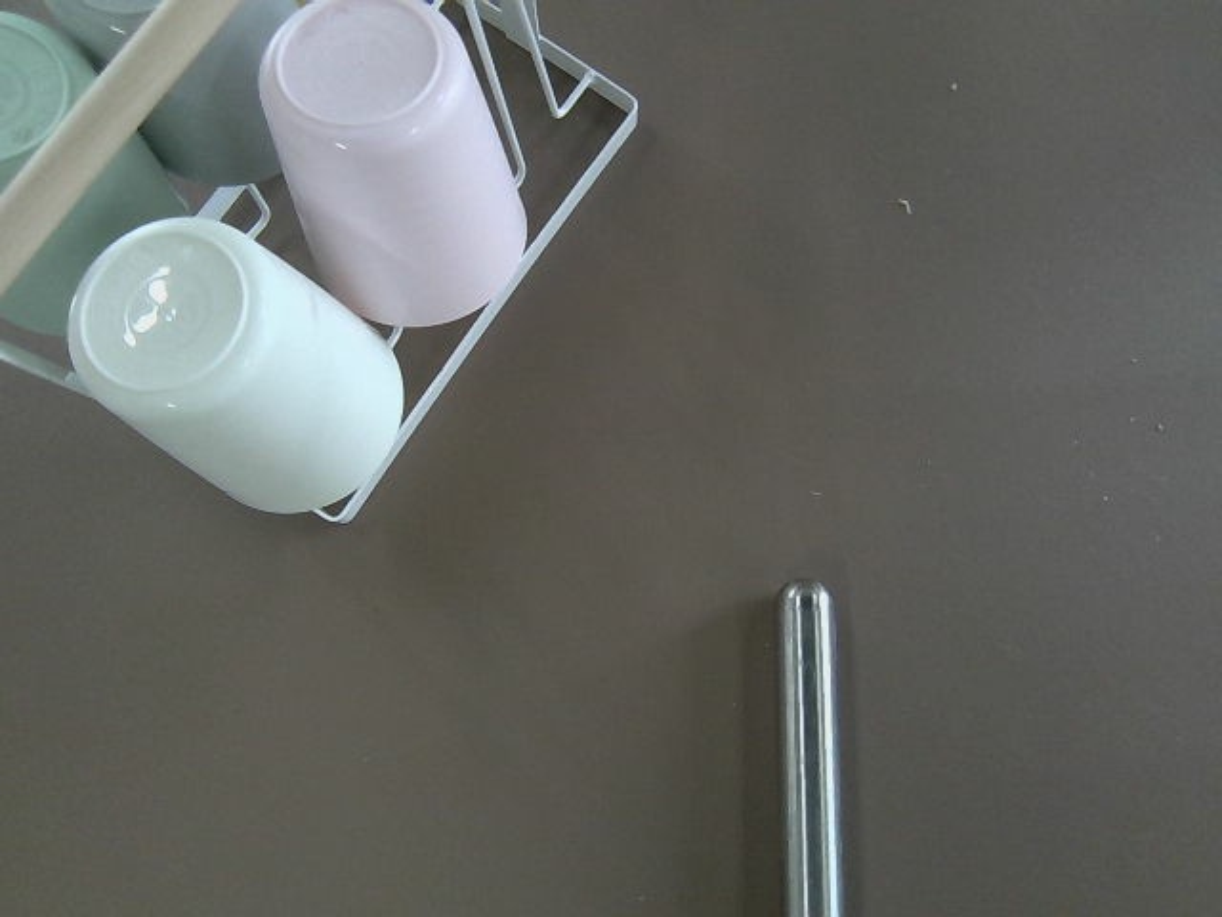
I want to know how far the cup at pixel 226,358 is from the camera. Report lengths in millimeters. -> roughly 227 millimeters
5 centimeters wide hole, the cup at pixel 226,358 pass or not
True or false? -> false
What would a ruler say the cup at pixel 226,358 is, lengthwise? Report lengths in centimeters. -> roughly 10.0 centimeters
